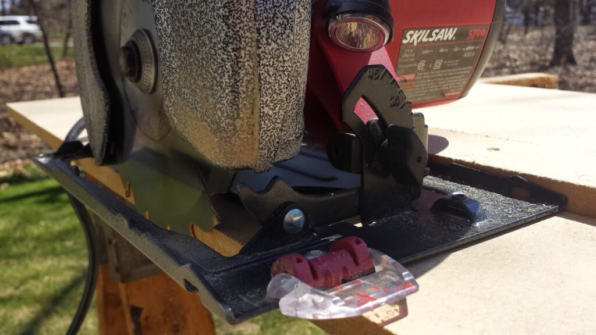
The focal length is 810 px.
A straight line from the specification label at (x=438, y=61) to the red plastic tool at (x=328, y=264) would be 24.8 cm long.
At its longest, the red plastic tool measures roughly 5.1 cm.
Comparing how far the black cable and the specification label are from the camera, the nearer is the specification label.
